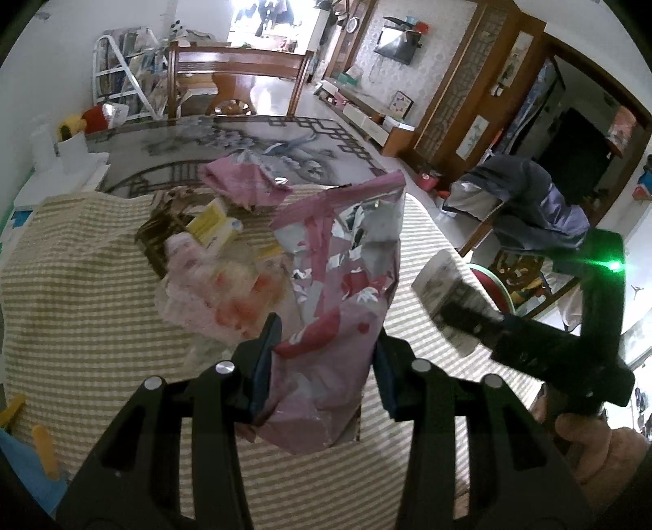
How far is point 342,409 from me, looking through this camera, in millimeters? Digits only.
89
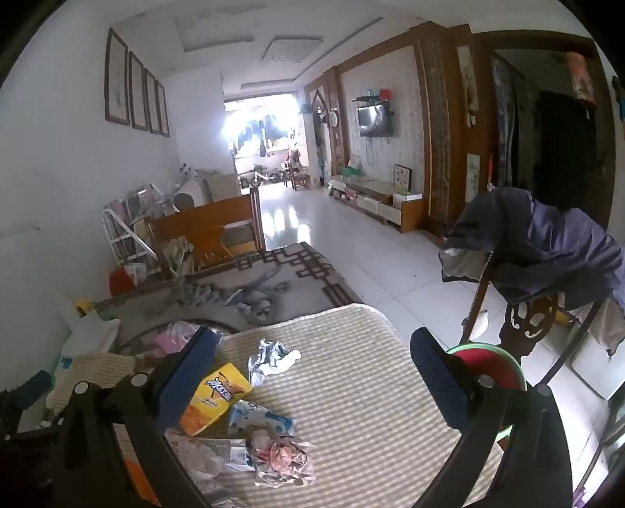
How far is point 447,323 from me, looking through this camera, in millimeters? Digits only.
1338
